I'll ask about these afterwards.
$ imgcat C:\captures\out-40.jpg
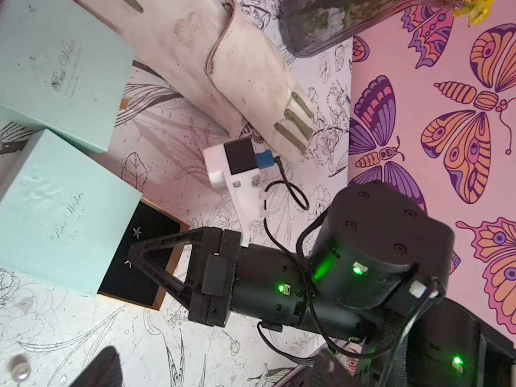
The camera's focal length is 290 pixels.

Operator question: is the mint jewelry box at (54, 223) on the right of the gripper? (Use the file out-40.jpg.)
No.
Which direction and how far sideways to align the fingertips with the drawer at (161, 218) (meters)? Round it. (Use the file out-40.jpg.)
0.06 m to the left.
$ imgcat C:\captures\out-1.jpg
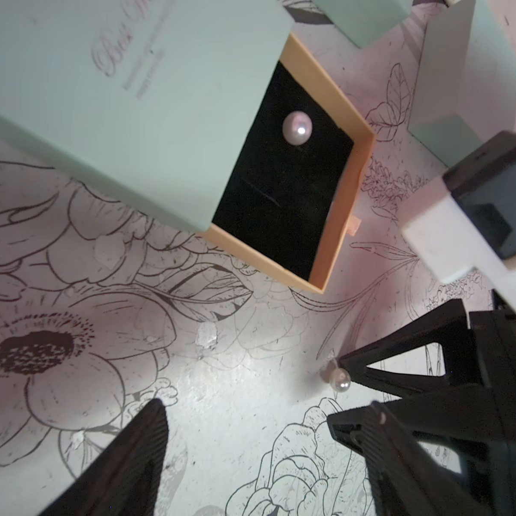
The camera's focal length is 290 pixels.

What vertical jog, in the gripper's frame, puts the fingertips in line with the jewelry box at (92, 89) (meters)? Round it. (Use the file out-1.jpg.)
0.09 m up.
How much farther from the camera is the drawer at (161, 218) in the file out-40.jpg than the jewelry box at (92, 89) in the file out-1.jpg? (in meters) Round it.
0.22 m.
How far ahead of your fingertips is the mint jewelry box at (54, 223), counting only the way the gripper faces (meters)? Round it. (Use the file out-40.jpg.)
Approx. 0.12 m.
